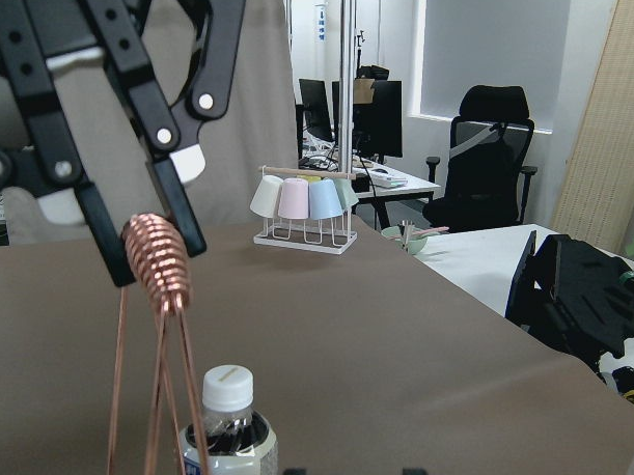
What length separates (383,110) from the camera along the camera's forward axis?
2.085m

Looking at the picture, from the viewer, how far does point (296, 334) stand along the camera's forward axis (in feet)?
2.491

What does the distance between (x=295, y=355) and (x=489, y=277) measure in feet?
2.296

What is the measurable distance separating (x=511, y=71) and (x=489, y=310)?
10.036ft

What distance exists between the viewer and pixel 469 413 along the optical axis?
0.582 meters

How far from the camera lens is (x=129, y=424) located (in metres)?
0.565

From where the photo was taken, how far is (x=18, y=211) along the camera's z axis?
1.641m

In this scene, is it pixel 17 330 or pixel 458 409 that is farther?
pixel 17 330

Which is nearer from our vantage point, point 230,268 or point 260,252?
point 230,268

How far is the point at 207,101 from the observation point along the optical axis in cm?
17.4

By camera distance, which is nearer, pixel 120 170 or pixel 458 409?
pixel 458 409

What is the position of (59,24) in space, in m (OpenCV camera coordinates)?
(-0.082, -0.068, 0.151)

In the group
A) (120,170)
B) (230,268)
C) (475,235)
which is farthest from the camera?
(120,170)

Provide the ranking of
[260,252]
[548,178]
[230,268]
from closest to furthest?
[230,268] → [260,252] → [548,178]

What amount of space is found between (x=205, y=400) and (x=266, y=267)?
74.0 centimetres

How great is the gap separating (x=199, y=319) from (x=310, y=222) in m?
0.563

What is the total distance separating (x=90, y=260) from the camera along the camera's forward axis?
1.064m

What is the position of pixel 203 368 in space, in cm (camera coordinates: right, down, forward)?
(-15.9, 18.4, 67.4)

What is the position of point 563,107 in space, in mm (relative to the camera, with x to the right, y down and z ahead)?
(1486, -784, 2888)

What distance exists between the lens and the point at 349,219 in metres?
1.150

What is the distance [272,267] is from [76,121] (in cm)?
105.6

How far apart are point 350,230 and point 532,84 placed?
2669 mm

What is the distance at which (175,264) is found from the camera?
0.167m
